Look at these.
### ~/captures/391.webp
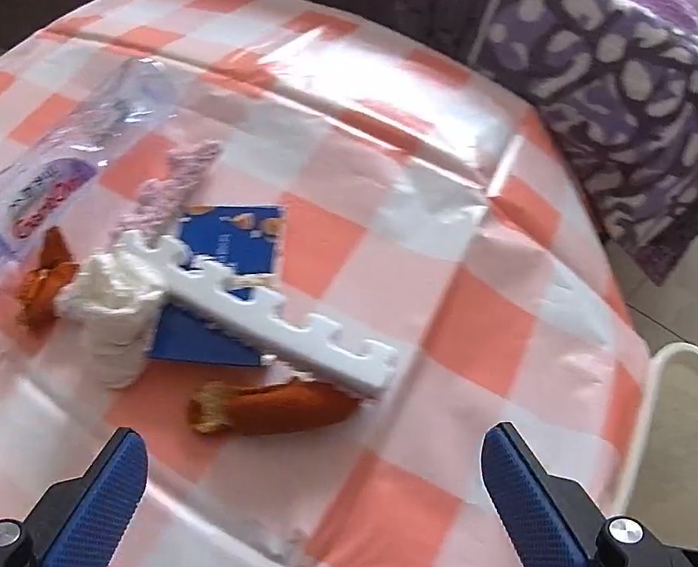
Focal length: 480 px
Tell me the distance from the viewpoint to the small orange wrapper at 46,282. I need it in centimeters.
22.1 cm.
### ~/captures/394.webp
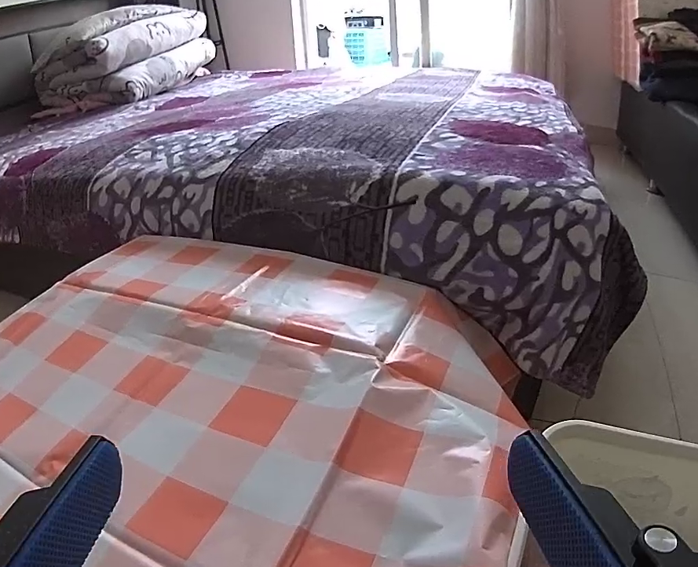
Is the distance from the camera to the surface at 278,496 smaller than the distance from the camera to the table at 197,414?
Yep.
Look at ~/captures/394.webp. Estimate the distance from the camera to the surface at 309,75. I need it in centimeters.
172.6 cm.
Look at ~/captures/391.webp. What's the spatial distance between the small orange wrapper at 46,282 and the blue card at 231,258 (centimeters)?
10.3 cm.
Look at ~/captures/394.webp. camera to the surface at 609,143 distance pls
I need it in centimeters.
220.8 cm.
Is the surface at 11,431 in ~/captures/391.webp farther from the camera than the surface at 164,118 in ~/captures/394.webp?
Nope.
